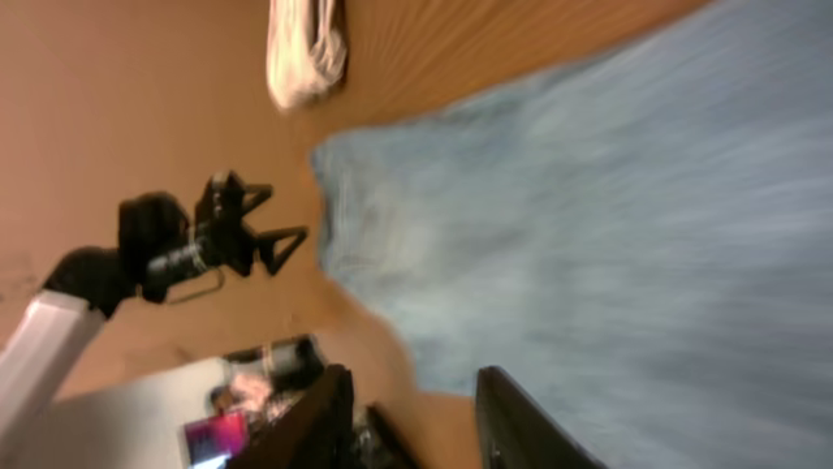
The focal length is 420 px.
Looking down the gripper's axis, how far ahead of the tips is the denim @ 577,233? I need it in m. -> 0.142 metres
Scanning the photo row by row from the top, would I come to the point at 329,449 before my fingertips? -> no
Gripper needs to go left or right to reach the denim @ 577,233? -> right
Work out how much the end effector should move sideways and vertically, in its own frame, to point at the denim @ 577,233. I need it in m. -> 0.091 metres right and 0.027 metres down
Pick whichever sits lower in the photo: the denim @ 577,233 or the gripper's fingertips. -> the gripper's fingertips
